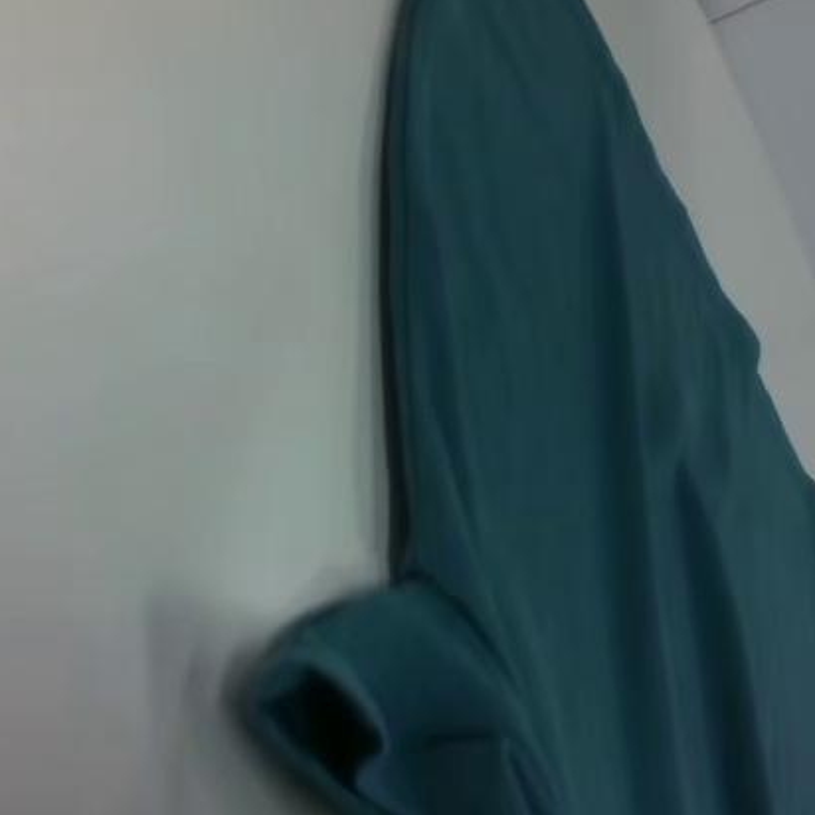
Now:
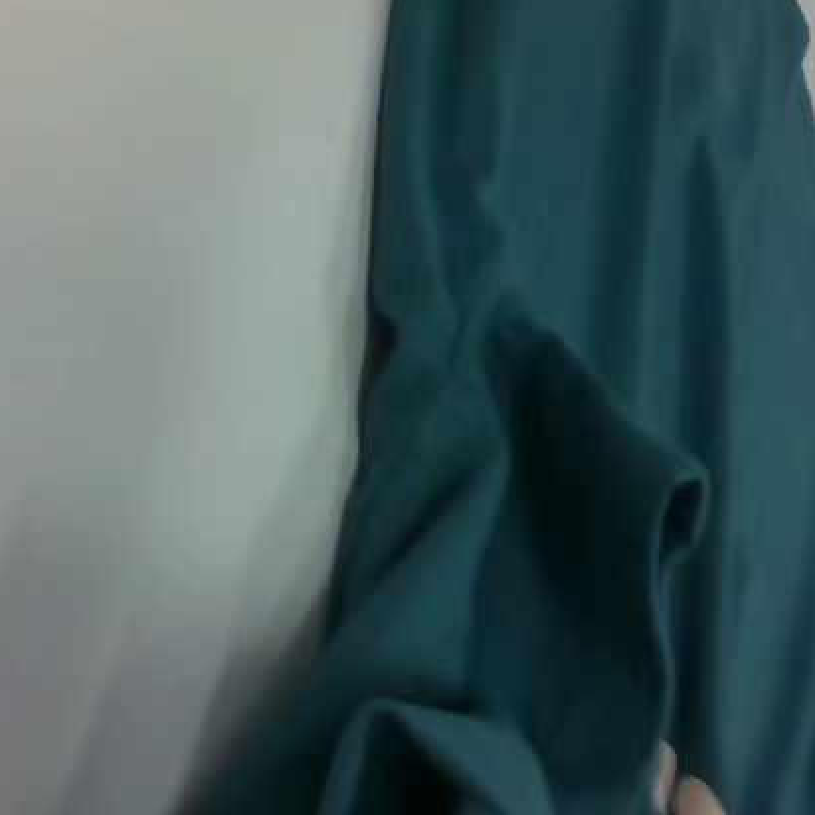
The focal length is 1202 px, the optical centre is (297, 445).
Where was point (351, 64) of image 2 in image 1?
[377, 488]
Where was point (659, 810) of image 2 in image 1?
out of view
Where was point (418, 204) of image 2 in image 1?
[452, 606]
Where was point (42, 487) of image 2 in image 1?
out of view
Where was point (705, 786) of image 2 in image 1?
out of view
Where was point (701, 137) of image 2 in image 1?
[681, 466]
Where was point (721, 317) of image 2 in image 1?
[731, 634]
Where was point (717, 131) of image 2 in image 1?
[693, 456]
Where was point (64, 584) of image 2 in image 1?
out of view
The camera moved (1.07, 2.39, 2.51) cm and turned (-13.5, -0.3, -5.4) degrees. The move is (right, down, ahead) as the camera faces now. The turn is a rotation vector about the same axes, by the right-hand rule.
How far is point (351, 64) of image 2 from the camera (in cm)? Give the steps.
Same point in image 1: (377, 488)
Lens distortion: small
With the camera's turn undone = (377, 488) rotated by (13.5, 0.3, 5.4) degrees = (394, 210)
Disparity in y = 210 − 64 = 146 px
Pixels from centre = 210 − 445 = -235 px
Depth = (focal length × move down − pixels from centre × move ahead) / disparity = (1202 × 2.39 − (-235) × 2.51) / 146 = (2872.78 − (-589.85)) / 146 = 3462.63 / 146 = 23.7 cm
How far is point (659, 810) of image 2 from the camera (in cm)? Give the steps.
Same point in image 1: out of view, so can't triangulate
Depth ≈ 34.8 cm
